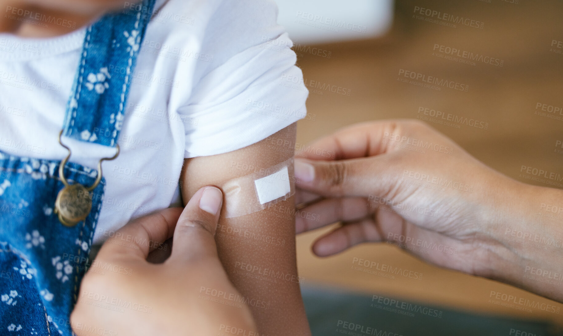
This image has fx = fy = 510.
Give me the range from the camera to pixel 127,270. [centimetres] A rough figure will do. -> 30 centimetres.
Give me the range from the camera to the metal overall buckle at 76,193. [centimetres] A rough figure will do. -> 30 centimetres.
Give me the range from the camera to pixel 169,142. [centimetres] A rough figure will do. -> 33 centimetres.
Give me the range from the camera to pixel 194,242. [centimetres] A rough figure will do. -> 32 centimetres.
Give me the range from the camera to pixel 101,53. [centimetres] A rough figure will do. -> 30 centimetres.
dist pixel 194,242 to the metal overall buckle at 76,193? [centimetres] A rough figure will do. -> 8 centimetres.
